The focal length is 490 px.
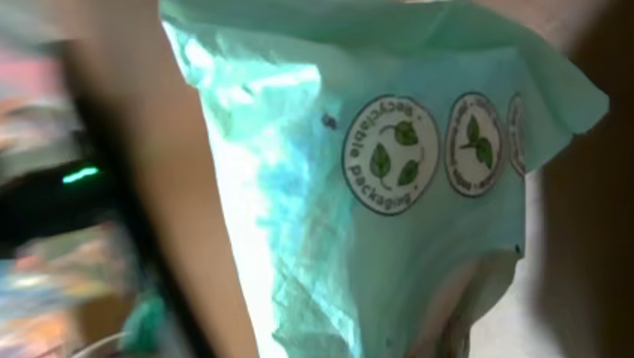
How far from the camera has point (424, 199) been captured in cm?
6.7

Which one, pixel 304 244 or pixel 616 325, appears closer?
pixel 304 244

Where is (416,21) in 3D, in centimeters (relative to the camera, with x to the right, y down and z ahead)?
(1.5, -2.3, 7.3)

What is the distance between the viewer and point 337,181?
0.061 m

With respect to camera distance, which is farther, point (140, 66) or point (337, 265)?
point (140, 66)

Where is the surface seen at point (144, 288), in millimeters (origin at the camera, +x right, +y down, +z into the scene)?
(-140, 89, 393)

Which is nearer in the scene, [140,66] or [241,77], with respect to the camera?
[241,77]

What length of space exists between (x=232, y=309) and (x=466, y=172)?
247mm

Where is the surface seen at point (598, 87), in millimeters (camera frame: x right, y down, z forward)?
(56, -18, 97)

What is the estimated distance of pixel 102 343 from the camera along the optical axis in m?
0.413

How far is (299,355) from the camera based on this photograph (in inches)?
2.40

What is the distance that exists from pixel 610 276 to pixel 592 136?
3.0 centimetres

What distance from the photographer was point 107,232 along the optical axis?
435 millimetres

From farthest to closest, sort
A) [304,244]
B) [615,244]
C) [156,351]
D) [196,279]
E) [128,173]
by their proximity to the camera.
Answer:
[128,173]
[156,351]
[196,279]
[615,244]
[304,244]

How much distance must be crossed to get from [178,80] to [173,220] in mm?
111

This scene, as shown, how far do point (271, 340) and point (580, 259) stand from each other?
0.258 ft

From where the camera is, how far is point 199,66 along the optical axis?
6.7 cm

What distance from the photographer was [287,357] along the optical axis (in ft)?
0.201

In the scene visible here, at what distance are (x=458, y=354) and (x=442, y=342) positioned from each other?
0.010 meters

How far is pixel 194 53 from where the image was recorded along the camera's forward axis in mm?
67

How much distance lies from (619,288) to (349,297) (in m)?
0.072

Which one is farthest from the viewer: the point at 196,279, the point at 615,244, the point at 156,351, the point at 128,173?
the point at 128,173

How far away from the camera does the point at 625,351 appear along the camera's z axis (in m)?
0.102
